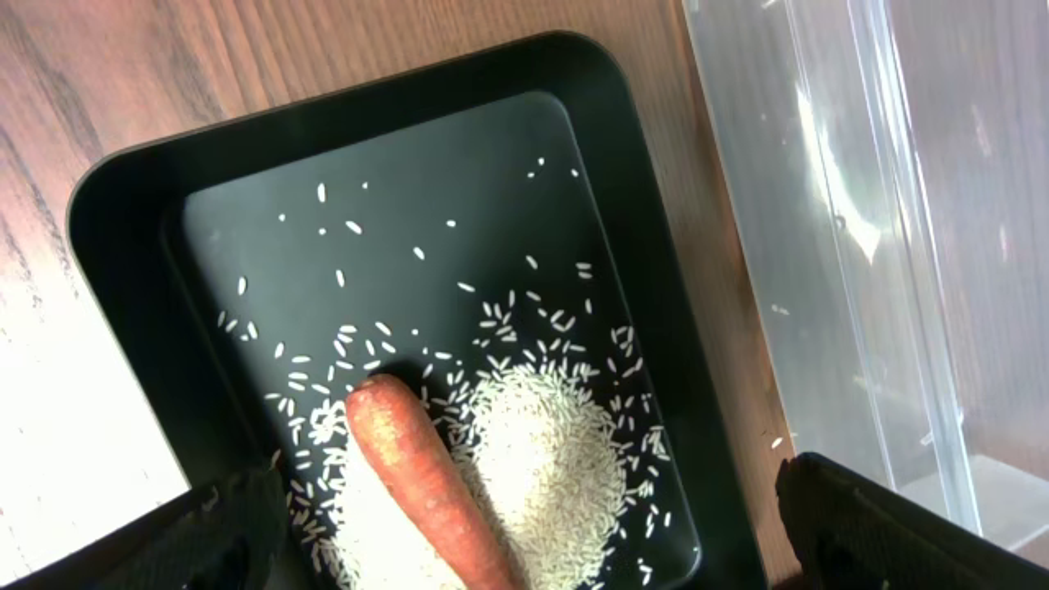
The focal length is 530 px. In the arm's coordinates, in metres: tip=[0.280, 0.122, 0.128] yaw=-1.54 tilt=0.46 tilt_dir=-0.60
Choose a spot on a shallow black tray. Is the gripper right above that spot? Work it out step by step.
Shallow black tray: at (438, 133)
Where the gripper would land: (436, 347)
Error right in the image ≈ 0.002 m
Error up in the image ≈ 0.088 m
Image right, in the arm's axes = (cos(yaw), sin(yaw)) = (cos(-1.54), sin(-1.54)) = (0.031, -1.000)
Image up, in the arm's axes = (-sin(yaw), cos(yaw)) = (1.000, 0.031)
Move = error right × image right + error up × image up = 0.002 × (0.031, -1.000) + 0.088 × (1.000, 0.031) = (0.088, 0.001) m
New position = tip + move = (0.280, 0.122) + (0.088, 0.001) = (0.368, 0.123) m
Length of the move = √(0.088² + 0.001²) = 0.088 m
Lined up (within 0.02 m)? 0.088 ≥ 0.02, so no
